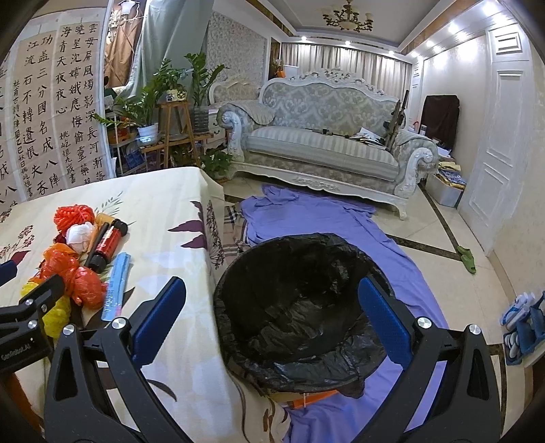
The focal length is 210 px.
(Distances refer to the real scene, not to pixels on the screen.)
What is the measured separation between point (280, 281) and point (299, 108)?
2.027 m

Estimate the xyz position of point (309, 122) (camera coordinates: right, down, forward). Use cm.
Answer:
(37.9, -99.9, 195.6)

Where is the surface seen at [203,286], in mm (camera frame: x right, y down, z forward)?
(-70, 67, 198)

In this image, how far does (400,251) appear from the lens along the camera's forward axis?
1.175 meters

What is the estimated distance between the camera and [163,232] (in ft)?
0.855

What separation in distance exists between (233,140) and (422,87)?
4.445 metres

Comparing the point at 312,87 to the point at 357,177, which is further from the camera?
the point at 312,87

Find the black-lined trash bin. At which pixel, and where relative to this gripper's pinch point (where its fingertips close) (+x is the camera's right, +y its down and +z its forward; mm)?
(300, 307), offset (56, 143, 278)

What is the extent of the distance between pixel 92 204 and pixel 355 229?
4.571 ft

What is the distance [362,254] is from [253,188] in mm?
1485

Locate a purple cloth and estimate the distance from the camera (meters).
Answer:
(324,222), 1.402 meters

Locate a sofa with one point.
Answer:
(324, 143)

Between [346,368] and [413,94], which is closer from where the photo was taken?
[346,368]

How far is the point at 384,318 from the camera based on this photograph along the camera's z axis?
7.6 centimetres

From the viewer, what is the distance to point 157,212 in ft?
0.992

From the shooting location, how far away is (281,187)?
1.767 m

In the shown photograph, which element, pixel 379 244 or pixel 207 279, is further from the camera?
pixel 379 244

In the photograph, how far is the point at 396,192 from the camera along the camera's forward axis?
1452 millimetres

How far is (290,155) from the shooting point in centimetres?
158.9

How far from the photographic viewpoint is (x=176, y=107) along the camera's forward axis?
127.5cm
